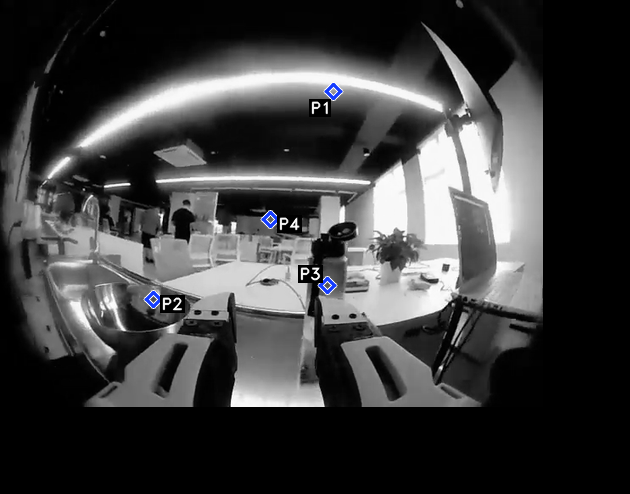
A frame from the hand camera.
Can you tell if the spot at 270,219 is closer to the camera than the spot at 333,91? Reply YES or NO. NO.
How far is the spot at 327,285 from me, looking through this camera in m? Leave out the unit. 0.29
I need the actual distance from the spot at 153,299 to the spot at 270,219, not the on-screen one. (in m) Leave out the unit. 4.90
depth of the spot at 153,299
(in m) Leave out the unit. 0.23
